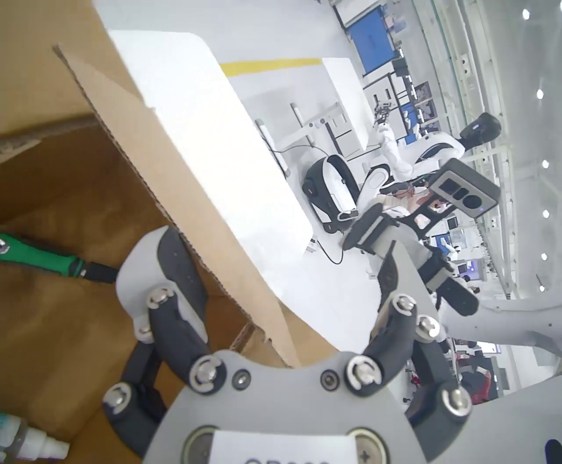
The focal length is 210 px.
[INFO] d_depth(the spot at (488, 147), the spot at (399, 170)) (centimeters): 354.8
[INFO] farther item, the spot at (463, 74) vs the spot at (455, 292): spot at (463, 74)
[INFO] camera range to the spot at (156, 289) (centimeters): 7.5
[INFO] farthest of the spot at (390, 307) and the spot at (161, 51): spot at (161, 51)
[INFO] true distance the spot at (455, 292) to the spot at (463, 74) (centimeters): 715.9
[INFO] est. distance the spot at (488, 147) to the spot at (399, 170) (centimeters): 591.3
